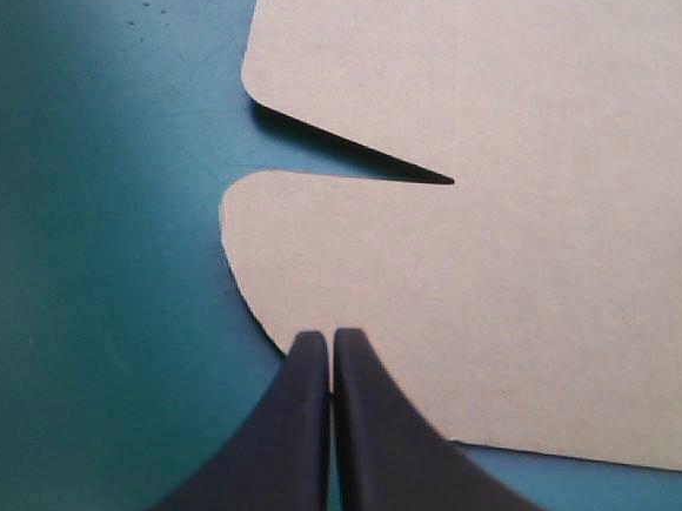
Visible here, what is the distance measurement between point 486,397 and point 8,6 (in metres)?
0.287

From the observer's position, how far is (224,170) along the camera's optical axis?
250mm

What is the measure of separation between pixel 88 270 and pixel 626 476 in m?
0.211

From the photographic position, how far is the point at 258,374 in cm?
21.9

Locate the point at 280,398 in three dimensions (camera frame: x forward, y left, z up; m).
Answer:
(0.090, 0.009, -0.022)

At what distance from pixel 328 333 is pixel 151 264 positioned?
0.253 feet

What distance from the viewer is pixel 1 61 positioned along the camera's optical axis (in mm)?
270

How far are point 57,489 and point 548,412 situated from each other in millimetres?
174

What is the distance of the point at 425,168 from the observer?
250 mm

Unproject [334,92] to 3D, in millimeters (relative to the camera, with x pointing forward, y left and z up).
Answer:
(264, 3, 76)

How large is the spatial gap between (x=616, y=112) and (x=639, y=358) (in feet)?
0.358

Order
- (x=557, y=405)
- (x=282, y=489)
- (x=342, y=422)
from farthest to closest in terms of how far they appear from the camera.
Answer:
(x=557, y=405)
(x=342, y=422)
(x=282, y=489)

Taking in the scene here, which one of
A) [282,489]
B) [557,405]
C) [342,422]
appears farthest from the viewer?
[557,405]

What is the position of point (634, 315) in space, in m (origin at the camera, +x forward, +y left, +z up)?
(0.227, -0.111, -0.022)

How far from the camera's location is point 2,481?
0.676 feet

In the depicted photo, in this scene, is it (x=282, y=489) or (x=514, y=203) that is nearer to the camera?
(x=282, y=489)

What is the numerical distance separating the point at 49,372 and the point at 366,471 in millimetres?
186

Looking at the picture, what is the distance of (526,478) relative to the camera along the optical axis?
0.207m

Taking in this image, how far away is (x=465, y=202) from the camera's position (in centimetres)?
24.4

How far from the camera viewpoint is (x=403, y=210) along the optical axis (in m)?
0.243

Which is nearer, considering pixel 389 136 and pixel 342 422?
pixel 342 422

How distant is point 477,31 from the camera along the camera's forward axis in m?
0.277
